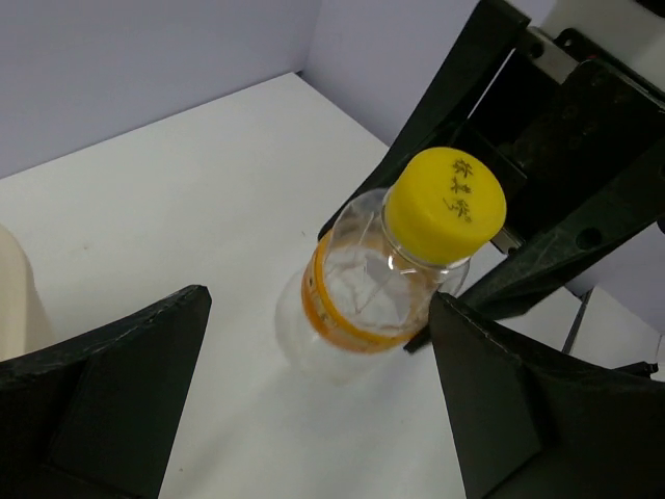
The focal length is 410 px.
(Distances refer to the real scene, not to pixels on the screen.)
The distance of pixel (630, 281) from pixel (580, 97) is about sixty-six centimetres.
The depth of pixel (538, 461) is seven centimetres.
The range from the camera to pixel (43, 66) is forty-five centimetres.
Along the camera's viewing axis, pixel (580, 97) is sixteen centimetres out.
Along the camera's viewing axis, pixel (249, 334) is forty-eight centimetres out.
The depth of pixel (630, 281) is sixty-eight centimetres.
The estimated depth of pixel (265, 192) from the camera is sixty-two centimetres.
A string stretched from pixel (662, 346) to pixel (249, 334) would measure sixty-nine centimetres.
